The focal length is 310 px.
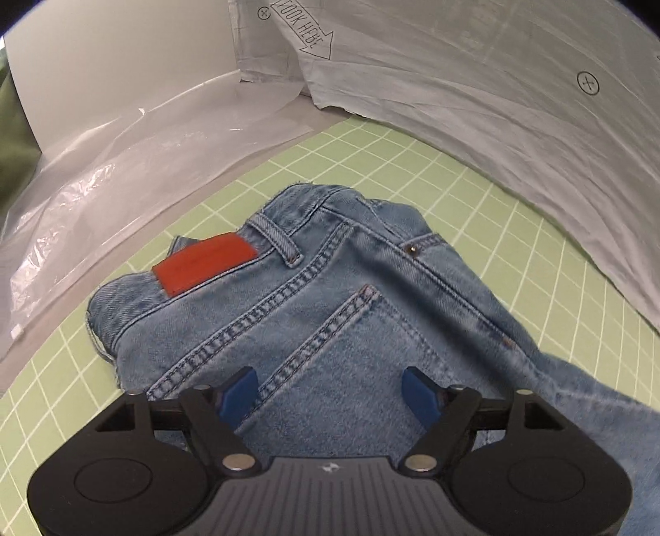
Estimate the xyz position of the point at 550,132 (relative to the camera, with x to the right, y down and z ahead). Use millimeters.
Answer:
(266, -199, 261)

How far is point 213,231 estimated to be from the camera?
10.46 inches

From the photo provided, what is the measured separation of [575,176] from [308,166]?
331 mm

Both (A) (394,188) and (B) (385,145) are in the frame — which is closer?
(A) (394,188)

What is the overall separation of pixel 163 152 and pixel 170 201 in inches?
4.42

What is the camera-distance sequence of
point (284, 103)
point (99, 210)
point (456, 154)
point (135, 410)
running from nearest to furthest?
point (135, 410) → point (99, 210) → point (456, 154) → point (284, 103)

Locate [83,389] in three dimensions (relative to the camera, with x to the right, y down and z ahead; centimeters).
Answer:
(-19.7, 7.5, 17.7)

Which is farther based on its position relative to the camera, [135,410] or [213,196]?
[213,196]

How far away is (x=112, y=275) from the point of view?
236mm

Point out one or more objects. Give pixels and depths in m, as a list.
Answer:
- grey printed sheet (495, 82): 0.269 m
- green gridded mat (474, 206): 0.306 m

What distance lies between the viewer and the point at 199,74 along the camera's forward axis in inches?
15.68

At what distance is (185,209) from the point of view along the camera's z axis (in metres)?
0.283

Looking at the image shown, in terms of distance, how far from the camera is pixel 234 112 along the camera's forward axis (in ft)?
1.267

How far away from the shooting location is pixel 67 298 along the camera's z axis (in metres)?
0.218

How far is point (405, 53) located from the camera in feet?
1.016

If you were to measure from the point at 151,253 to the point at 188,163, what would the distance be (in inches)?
5.54

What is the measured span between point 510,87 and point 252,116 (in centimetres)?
35.5

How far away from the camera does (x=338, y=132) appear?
14.63 inches
